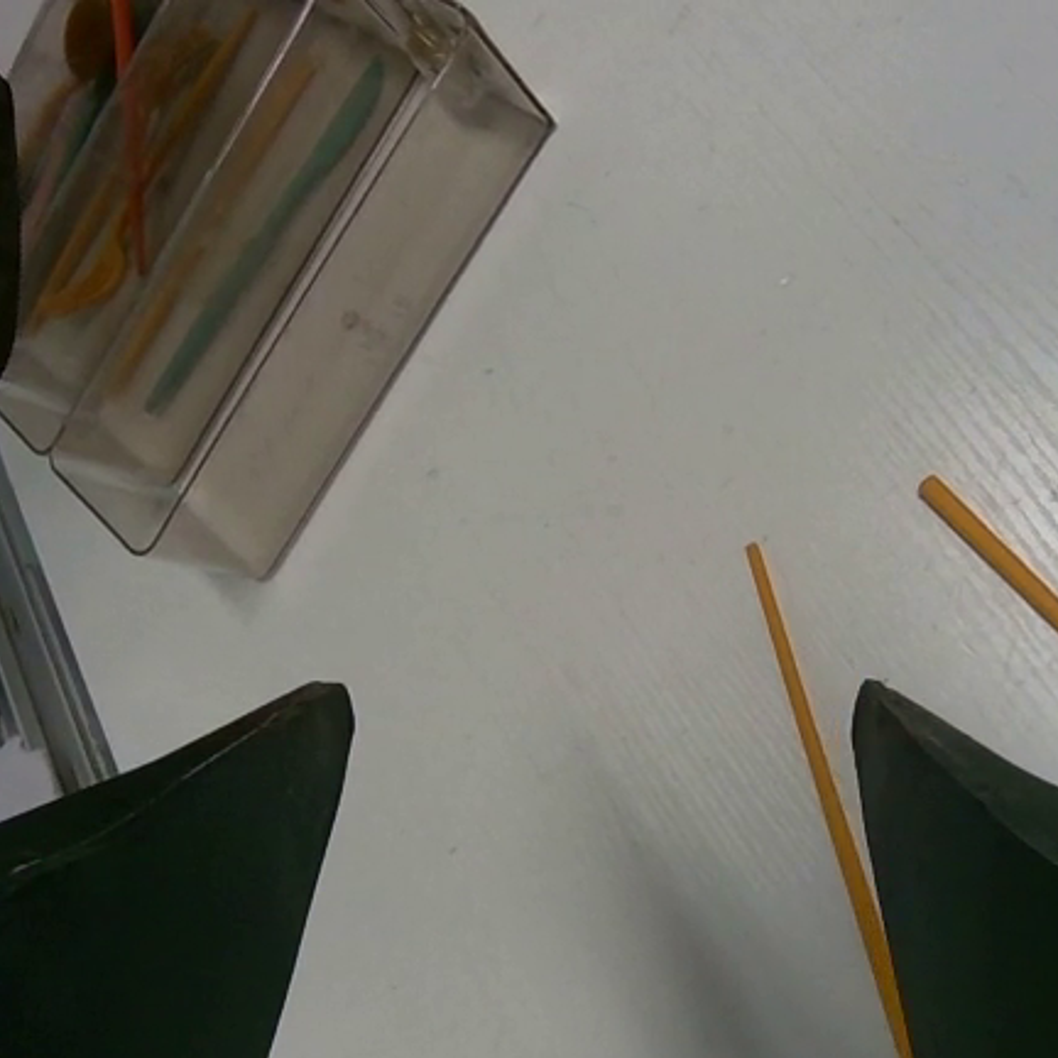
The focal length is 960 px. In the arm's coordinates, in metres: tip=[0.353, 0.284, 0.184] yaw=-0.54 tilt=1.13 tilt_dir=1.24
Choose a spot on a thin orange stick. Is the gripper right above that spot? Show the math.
Thin orange stick: at (843, 843)
Going straight down, the gripper lands at: (829, 753)
Gap right in the picture: about 0.003 m
Gap up in the picture: about -0.027 m
Picture right, in the arm's axes = (cos(yaw), sin(yaw)) = (cos(-0.54), sin(-0.54)) = (0.858, -0.514)
Picture up, in the arm's axes = (-sin(yaw), cos(yaw)) = (0.514, 0.858)
Move = gap right * picture right + gap up * picture up = 0.003 * (0.858, -0.514) + (-0.027) * (0.514, 0.858) = (-0.011, -0.025) m
Target = tip + move = (0.353, 0.284) + (-0.011, -0.025) = (0.342, 0.259) m
Length of the move = sqrt((-0.011)^2 + (-0.025)^2) = 0.027 m
Lined up (within 0.02 m)? 0.027 >= 0.02, so no
